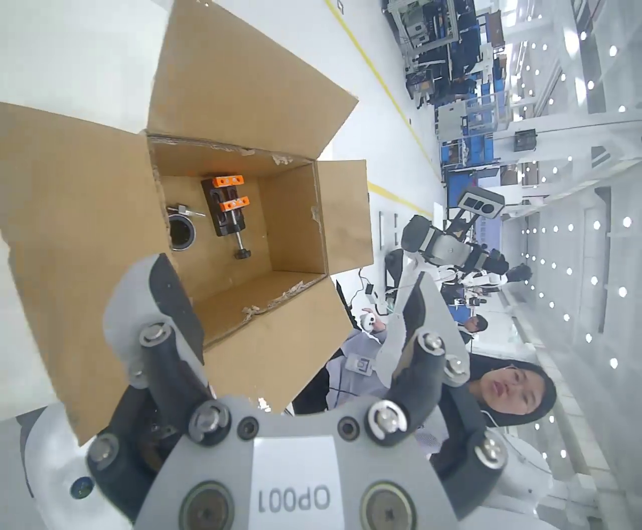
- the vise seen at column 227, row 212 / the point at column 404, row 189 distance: 4.19 meters
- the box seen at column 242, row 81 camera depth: 0.23 meters
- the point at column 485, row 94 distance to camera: 5.21 meters
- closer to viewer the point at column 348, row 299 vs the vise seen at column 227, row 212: the vise seen at column 227, row 212
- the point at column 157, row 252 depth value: 0.22 meters
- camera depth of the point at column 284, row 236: 0.54 meters
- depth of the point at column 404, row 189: 4.05 meters
